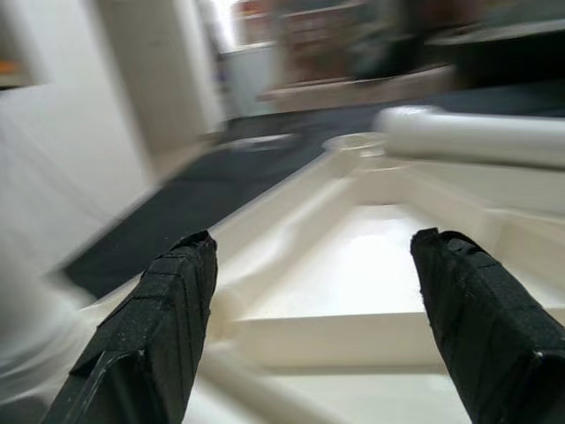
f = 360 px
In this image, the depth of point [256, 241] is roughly 24.7 centimeters.
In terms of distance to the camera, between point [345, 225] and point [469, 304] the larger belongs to point [345, 225].
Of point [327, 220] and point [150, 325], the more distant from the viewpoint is point [327, 220].
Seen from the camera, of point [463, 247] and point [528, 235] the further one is point [528, 235].
